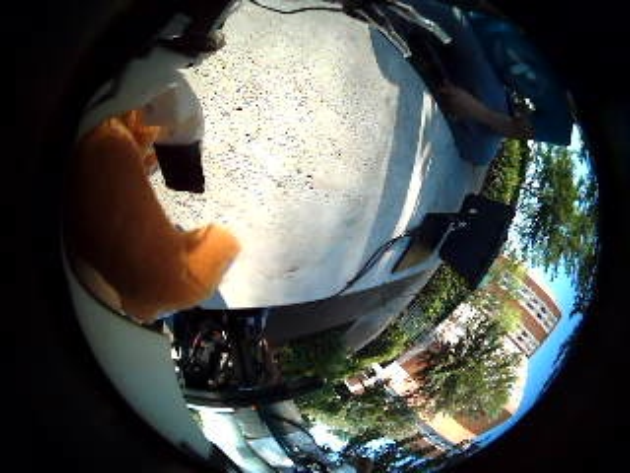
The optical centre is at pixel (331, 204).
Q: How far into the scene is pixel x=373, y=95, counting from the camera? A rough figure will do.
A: 0.18m.
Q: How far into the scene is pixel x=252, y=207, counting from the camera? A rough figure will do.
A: 0.18m.
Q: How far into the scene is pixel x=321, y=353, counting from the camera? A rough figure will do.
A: 1.51m.
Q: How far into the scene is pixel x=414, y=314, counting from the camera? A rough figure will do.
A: 3.59m.
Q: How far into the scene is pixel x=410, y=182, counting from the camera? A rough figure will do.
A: 0.31m.
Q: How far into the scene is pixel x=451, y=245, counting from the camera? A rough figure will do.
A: 0.69m.
